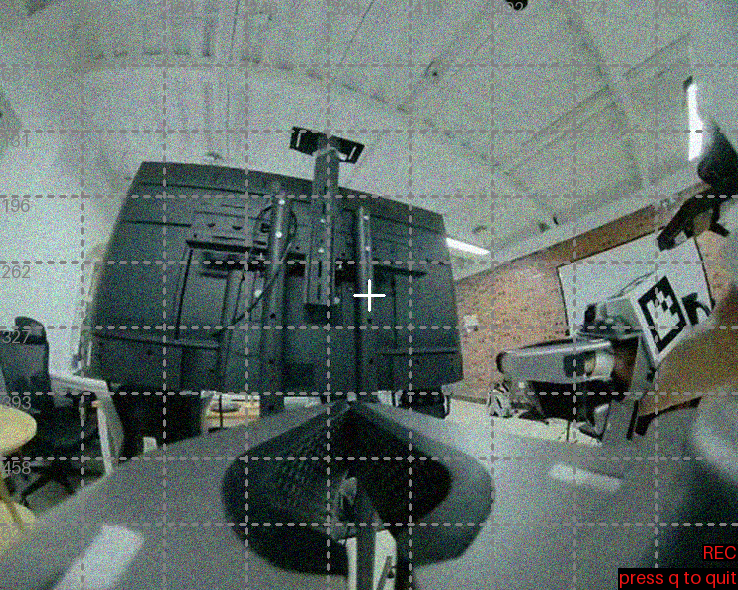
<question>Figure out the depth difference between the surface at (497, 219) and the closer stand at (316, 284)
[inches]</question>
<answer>around 100.6 inches</answer>
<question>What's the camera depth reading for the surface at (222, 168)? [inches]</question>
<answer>around 23.1 inches</answer>
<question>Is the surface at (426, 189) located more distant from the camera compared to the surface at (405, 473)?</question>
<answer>yes</answer>
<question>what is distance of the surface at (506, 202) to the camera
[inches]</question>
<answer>around 104.6 inches</answer>
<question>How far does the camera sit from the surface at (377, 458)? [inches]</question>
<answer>around 3.3 inches</answer>
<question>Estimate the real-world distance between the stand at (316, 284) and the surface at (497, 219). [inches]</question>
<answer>around 136.3 inches</answer>
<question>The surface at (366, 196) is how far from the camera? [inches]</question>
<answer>around 31.1 inches</answer>
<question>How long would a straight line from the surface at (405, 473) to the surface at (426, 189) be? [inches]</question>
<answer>around 111.9 inches</answer>
